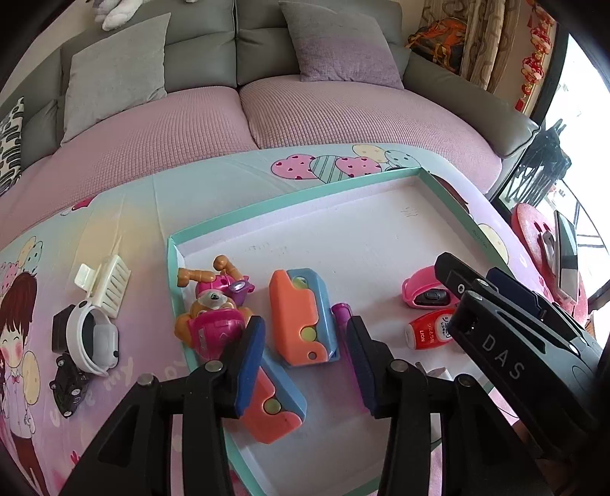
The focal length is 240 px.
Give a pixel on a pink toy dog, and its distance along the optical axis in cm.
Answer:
[217, 309], 11.4 cm

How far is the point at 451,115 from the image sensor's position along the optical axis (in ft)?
1.834

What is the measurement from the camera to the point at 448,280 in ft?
0.397

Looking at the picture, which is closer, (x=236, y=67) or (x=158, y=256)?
(x=158, y=256)

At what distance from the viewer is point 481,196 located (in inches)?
11.47

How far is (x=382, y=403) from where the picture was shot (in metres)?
0.063

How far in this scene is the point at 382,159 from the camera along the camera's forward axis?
0.301m

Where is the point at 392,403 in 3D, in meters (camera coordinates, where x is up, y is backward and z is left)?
(-0.046, -0.062, -0.029)

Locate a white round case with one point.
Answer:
[93,340]

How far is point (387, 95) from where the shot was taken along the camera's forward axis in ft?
1.760

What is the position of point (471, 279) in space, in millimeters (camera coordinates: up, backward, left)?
(-9, -105, -92)

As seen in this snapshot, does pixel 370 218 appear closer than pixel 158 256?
No

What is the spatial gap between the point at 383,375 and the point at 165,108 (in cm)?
66.4

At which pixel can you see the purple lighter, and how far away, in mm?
(341,317), 157 mm

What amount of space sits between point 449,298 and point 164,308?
0.243 m

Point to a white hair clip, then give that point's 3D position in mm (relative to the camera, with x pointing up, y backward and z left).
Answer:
[105, 284], at (-18, -142, 165)

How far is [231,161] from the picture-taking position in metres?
0.277

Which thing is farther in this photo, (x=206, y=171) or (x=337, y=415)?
(x=206, y=171)

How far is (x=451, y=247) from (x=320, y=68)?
0.653m

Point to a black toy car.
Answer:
(69, 385)

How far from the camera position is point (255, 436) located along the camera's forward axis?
4.32 inches

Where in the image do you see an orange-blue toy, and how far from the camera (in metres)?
(301,317), 0.150 metres

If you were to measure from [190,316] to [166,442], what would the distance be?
77 millimetres
